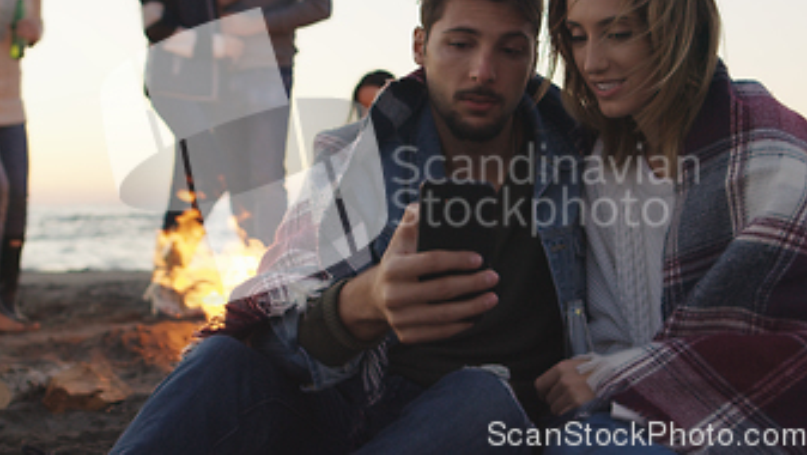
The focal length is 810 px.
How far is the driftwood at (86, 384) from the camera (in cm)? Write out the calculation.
Endpoints: (43, 398), (130, 392)
Actual size ~ 38.1 cm
Size in pixels = sqrt((130 - 43)**2 + (398 - 392)**2) = 87 px
Distance from the camera = focal length * actual size / size in pixels = 810 * 38.1 / 87 = 354.7 cm
